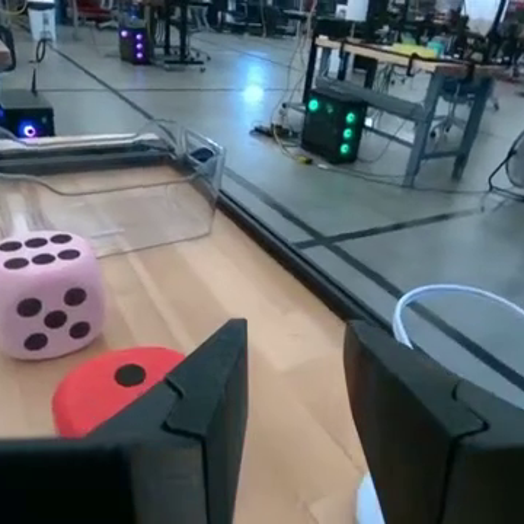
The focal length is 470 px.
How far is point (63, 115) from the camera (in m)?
3.463
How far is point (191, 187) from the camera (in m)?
0.646
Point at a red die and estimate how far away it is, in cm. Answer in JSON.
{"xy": [102, 386], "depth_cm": 25.6}
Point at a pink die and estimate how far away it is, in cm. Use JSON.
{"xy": [41, 264], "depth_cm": 35.6}
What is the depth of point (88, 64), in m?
4.948
